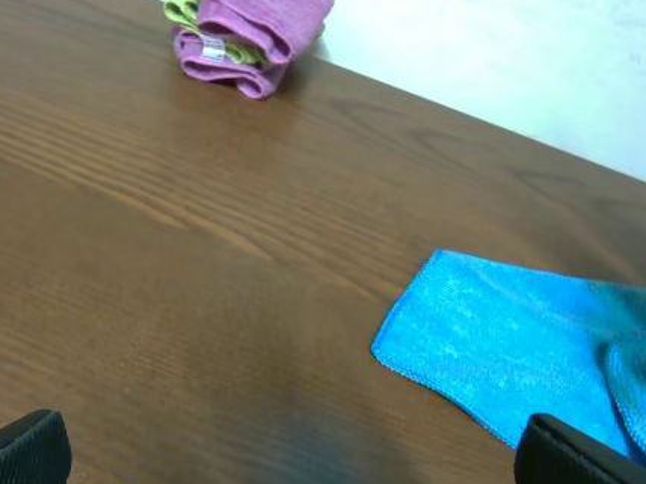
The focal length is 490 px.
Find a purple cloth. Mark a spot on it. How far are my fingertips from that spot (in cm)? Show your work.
Where the fingertips would meet: at (284, 438), depth ≈ 9.5 cm
Purple cloth: at (270, 20), depth ≈ 41.2 cm
Forward = object depth - fingertip depth = 41.2 - 9.5 = 31.7 cm
Right of the fingertips ≈ -1.5 cm
Down from the fingertips ≈ -24.0 cm
Distance = sqrt(forward^2 + right^2 + down^2) = sqrt(31.7^2 + (-1.5)^2 + (-24.0)^2) = 39.8 cm
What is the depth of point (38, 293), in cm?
26.2
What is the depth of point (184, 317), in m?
0.276
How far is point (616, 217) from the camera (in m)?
0.503
